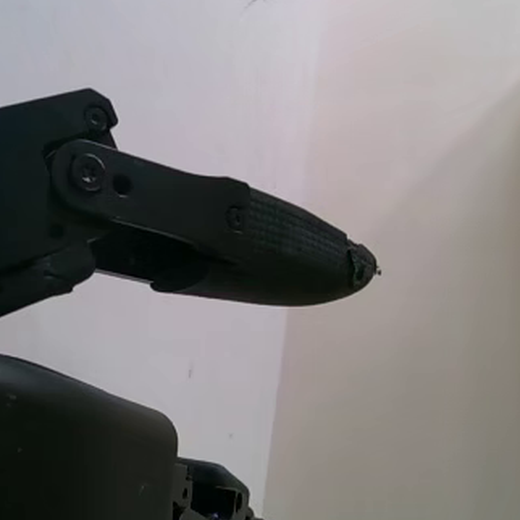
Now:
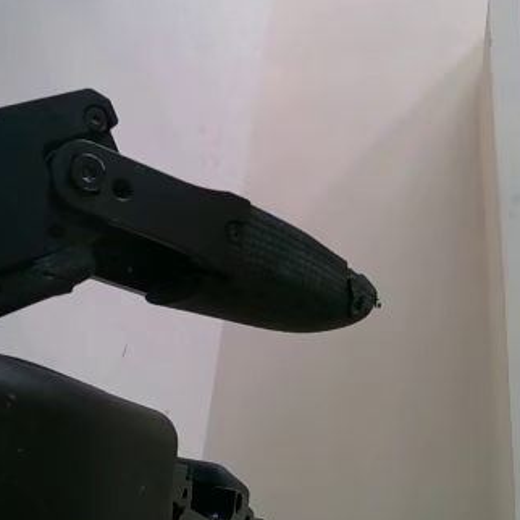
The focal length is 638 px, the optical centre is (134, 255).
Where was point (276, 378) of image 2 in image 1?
[334, 404]
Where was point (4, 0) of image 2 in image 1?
[75, 26]
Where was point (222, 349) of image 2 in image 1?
[277, 374]
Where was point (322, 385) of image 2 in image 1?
[381, 410]
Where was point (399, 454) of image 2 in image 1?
[465, 483]
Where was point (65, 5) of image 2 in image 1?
[130, 31]
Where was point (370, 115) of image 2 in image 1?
[425, 139]
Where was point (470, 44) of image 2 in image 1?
out of view
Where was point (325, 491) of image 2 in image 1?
out of view
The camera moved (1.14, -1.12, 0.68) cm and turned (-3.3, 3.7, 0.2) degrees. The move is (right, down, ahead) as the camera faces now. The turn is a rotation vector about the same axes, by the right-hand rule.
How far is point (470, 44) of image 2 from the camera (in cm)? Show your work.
Match in image 1: out of view, so can't triangulate
Estimated depth ≈ 53.9 cm
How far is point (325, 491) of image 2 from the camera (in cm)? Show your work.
Match in image 1: out of view, so can't triangulate
Estimated depth ≈ 47.6 cm
